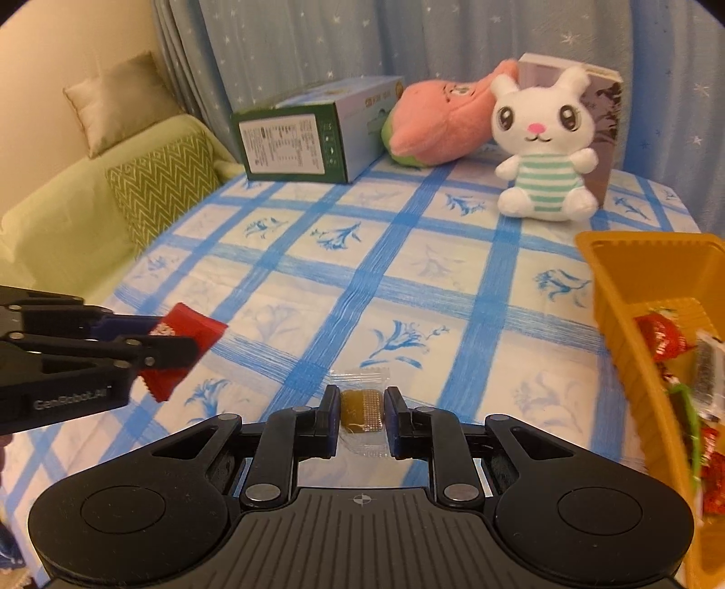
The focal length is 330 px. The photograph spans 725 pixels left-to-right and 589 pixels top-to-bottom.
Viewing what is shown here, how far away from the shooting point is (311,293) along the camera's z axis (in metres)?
0.322

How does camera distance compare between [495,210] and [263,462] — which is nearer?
[263,462]

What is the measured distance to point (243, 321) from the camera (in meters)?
0.312

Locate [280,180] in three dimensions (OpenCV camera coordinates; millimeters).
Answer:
(-131, -216, 512)

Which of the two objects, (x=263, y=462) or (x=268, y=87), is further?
(x=268, y=87)

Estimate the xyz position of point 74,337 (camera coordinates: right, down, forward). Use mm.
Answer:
(-168, 14, 146)

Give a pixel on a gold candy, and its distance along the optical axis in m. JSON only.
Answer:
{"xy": [360, 409], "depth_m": 0.135}

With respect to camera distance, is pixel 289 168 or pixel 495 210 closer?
pixel 495 210

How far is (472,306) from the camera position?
0.282m

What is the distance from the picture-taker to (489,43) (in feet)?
1.580

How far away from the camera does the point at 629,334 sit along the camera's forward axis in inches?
6.30

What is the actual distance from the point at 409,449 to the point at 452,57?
2.410 feet

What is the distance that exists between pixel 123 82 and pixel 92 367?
59.58 inches

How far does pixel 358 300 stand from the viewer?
0.307 metres

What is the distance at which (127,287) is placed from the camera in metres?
0.387

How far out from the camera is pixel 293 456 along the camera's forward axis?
71 millimetres

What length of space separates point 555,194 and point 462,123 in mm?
175

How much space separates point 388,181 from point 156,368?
40.4 centimetres

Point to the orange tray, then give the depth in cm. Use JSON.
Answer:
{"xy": [635, 290], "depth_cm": 23.6}
